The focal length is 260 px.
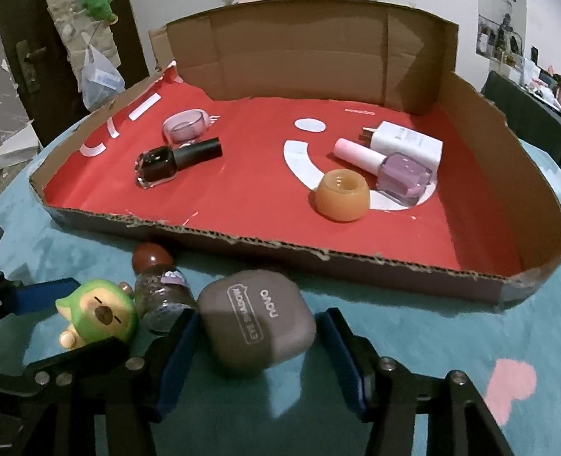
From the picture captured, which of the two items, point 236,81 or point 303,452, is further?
point 236,81

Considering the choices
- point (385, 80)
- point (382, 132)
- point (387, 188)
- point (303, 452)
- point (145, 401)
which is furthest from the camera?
point (385, 80)

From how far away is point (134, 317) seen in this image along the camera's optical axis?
0.380 ft

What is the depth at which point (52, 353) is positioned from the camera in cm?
10.4

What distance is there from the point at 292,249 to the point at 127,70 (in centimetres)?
155.5

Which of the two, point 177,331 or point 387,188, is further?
point 387,188

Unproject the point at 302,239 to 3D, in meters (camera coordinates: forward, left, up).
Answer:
(0.155, -0.013, -0.007)

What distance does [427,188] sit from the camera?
0.183m

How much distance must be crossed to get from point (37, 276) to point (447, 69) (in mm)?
462

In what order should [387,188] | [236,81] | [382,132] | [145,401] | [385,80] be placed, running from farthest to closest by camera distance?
[236,81] → [385,80] → [382,132] → [387,188] → [145,401]

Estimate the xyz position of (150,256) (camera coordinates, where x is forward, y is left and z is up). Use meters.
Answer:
(0.128, 0.071, -0.015)

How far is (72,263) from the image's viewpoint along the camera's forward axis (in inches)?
6.14

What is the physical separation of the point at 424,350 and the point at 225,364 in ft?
0.323

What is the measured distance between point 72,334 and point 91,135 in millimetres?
204

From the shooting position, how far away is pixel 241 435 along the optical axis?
8.6 cm

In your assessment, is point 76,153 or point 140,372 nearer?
point 140,372

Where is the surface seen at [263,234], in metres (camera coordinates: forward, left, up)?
(0.159, 0.010, -0.004)

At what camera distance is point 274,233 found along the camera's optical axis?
0.159m

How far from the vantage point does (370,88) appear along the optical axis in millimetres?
275

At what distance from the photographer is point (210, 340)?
0.104 m

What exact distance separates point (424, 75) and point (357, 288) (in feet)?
0.904

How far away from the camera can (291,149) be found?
22.2cm

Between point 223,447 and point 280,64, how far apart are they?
1.199 ft
